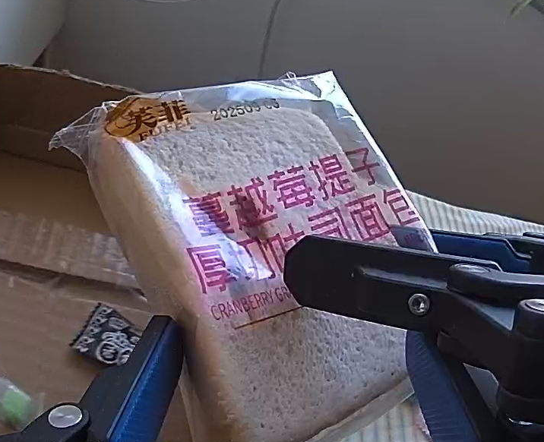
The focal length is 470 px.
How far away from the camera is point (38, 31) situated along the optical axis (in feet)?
1.622

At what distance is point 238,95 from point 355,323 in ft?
0.259

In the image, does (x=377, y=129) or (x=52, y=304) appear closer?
(x=52, y=304)

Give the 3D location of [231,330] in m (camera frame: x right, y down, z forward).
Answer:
(-0.010, 0.027, 0.112)

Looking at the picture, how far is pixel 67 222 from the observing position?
24.2 cm

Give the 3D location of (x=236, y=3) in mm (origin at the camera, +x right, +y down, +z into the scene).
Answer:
(-51, -294, 585)

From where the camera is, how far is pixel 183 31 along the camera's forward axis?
2.005 feet

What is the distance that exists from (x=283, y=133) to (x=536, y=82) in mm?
736

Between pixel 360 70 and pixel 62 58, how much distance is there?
455mm

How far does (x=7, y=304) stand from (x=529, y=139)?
0.868 metres

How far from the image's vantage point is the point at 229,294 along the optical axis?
0.380ft

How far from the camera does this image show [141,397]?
0.286 ft

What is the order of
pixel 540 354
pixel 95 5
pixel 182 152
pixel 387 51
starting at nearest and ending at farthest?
pixel 540 354 → pixel 182 152 → pixel 95 5 → pixel 387 51

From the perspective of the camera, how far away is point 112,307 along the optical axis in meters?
0.221

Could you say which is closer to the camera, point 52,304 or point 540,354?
point 540,354

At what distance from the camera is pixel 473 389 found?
8.2 cm

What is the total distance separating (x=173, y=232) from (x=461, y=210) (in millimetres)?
349

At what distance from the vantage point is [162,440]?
0.187m

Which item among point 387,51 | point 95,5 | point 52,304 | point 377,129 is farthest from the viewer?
point 377,129

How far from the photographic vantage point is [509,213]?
930 millimetres

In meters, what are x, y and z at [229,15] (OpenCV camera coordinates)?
(-0.060, -0.281, 0.597)

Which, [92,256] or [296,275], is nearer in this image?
[296,275]

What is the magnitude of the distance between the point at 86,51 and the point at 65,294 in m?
0.532
